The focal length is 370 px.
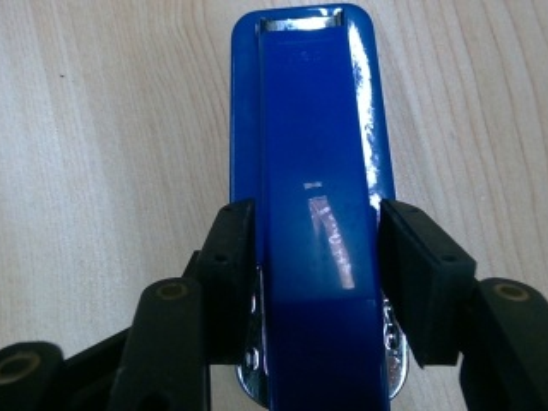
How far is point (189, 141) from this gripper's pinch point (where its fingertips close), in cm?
5.7

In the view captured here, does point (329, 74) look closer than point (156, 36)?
Yes

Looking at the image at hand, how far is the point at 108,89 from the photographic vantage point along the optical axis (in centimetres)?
13.9

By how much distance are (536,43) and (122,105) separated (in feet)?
0.492

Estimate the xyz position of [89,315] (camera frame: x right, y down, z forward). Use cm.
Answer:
(-6.7, 4.0, 13.7)

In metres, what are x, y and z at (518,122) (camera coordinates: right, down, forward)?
(0.085, -0.029, 0.127)

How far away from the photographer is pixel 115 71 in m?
0.139

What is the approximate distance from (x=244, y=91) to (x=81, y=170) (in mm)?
74

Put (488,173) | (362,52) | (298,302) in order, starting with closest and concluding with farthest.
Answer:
(298,302)
(362,52)
(488,173)

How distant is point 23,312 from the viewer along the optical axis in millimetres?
139

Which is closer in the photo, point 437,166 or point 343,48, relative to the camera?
point 343,48

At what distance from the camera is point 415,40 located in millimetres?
130

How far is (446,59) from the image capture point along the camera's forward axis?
0.129 meters

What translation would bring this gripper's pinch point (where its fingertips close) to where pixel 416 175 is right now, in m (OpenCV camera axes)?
(0.038, -0.017, 0.017)

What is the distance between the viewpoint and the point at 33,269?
0.139 m

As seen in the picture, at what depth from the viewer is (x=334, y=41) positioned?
94 mm

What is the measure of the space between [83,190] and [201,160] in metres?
0.045

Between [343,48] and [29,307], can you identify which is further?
[29,307]

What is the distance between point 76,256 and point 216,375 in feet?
0.220

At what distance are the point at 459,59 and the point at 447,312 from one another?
3.89 inches

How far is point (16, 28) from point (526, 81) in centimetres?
18.8

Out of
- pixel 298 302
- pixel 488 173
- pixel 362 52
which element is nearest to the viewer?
pixel 298 302

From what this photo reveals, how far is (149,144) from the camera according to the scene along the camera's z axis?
0.137m

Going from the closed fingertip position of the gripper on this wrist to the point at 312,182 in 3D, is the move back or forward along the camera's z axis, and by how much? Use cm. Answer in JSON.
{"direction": "back", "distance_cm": 2.5}

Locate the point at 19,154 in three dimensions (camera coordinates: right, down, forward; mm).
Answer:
(-95, -19, 141)

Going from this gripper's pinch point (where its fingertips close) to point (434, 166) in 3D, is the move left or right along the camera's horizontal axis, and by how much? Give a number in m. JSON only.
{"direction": "right", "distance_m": 0.044}

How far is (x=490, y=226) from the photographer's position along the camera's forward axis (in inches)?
4.97
